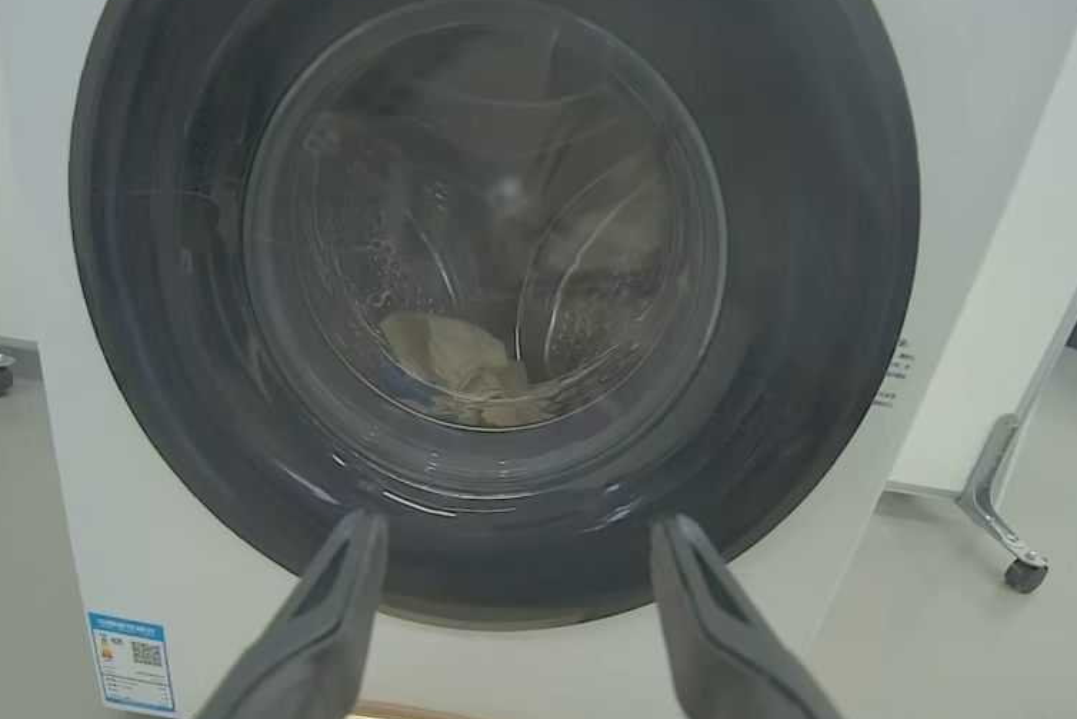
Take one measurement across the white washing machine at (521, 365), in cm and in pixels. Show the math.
Physical span ≈ 58.2 cm
Edges: (44, 365), (930, 365)
Span in pixels = 930 - 44 = 886 px
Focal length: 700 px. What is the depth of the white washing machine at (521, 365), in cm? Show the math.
Distance = focal length × physical span / span in pixels = 700 × 58.2 / 886 = 46.0 cm
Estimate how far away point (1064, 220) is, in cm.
102.1
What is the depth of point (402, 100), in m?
0.413
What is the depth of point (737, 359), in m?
0.429
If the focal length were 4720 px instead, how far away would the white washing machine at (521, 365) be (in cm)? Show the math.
Distance = focal length × physical span / span in pixels = 4720 × 58.2 / 886 = 310.0 cm
